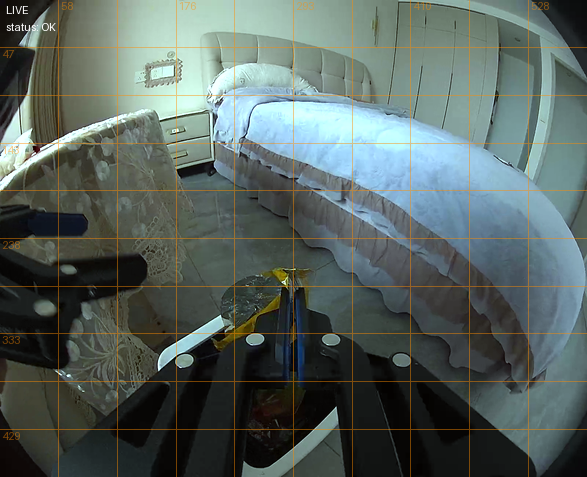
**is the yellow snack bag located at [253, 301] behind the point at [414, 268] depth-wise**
No.

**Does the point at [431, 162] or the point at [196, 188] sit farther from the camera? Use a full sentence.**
Of the point at [431, 162] and the point at [196, 188], the more remote from the camera is the point at [196, 188].

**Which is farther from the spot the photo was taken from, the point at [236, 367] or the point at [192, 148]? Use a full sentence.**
Of the pair the point at [236, 367] and the point at [192, 148], the one farther out is the point at [192, 148].

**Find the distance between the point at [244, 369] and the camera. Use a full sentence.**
Judging by eye, the point at [244, 369] is 6 cm from the camera.

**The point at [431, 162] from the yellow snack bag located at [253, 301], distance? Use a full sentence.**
A straight line from the point at [431, 162] to the yellow snack bag located at [253, 301] would be 48 cm long.

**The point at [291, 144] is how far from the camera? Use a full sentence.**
From where the picture was taken, the point at [291, 144] is about 75 cm away.

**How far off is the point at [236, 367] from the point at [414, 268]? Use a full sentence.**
Between the point at [414, 268] and the point at [236, 367], the distance is 56 cm.

